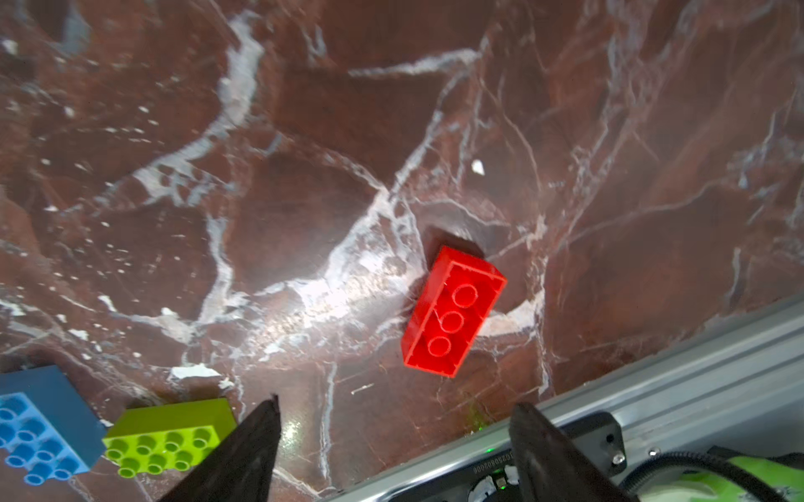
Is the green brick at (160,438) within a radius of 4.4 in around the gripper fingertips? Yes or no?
no
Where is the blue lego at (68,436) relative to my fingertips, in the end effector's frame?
left 7.4 in, then down 3.0 in, then forward 1.7 in
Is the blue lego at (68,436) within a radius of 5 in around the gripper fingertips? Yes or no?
no
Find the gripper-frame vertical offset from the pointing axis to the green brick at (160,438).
down 3.2 in
